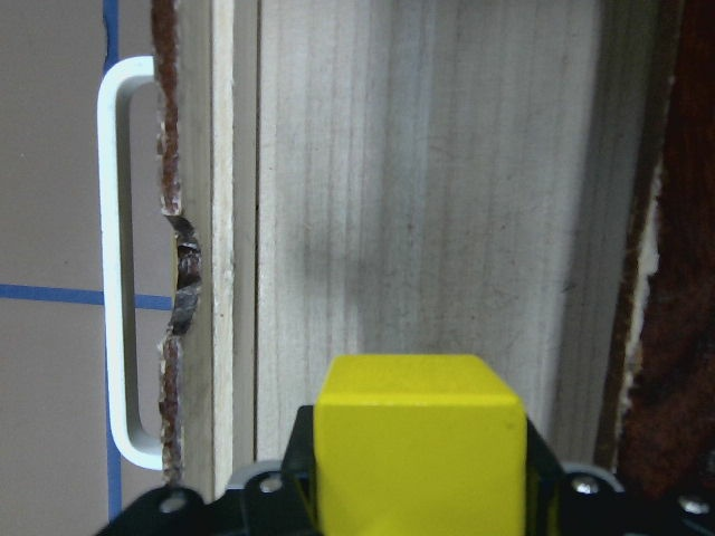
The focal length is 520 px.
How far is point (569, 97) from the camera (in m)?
0.23
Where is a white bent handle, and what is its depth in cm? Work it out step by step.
Pixel: (130, 73)
Endpoints: (124, 61), (133, 462)
Size in the image = √((133 - 124)² + (462 - 61)²) = 401 px
Physical size ≈ 16.3 cm
Depth = focal length × physical size / size in the image = 520 × 16.3 / 401 = 21.1 cm
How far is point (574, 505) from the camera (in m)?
0.10
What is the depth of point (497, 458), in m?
0.12
